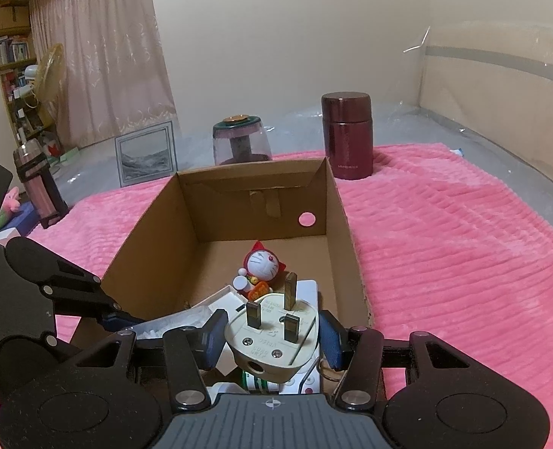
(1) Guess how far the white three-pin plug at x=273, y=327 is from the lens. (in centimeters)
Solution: Somewhere near 13.0 cm.
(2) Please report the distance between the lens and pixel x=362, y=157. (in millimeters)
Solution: The depth is 594 mm.
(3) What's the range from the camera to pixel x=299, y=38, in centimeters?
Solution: Estimated at 109.6 cm.
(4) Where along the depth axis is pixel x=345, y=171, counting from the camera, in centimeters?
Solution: It's 61.1 cm away.
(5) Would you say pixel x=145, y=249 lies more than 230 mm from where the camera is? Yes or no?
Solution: Yes
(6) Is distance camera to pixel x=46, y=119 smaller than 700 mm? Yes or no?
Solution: No
